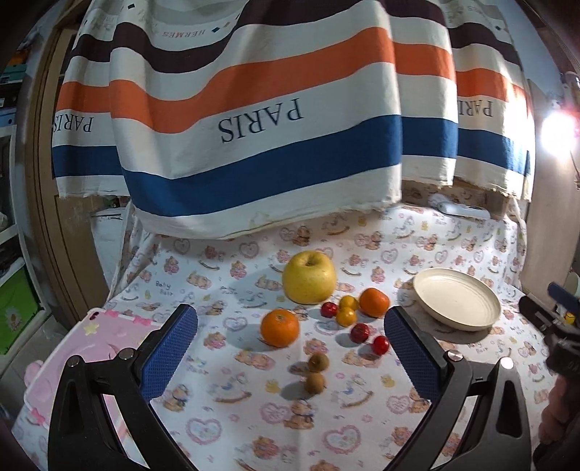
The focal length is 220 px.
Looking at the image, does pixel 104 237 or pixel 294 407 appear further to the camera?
pixel 104 237

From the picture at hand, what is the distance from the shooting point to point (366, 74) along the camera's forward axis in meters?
0.211

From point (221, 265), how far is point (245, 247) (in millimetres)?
57

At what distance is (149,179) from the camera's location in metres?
0.259

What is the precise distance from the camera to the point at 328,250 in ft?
1.281

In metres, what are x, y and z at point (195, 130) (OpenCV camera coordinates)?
(-0.131, -0.157, 0.264)

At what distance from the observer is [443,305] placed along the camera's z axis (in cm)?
31.2

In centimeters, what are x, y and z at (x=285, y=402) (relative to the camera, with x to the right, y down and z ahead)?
(-0.3, 16.5, 18.6)

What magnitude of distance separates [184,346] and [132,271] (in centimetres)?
37.7

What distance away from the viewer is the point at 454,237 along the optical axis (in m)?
0.375

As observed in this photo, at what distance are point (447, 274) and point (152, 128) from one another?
61.3 cm

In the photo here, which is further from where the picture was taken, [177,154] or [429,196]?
[429,196]

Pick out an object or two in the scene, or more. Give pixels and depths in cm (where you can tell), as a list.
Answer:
- pink case [101, 347]
- big yellow apple [308, 277]: 31.3 cm
- orange [280, 328]: 25.0 cm

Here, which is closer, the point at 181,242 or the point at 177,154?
the point at 177,154

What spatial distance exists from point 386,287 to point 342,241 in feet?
0.417

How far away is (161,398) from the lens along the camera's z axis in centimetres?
16.7

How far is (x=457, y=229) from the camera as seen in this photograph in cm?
36.7

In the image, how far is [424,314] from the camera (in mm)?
306
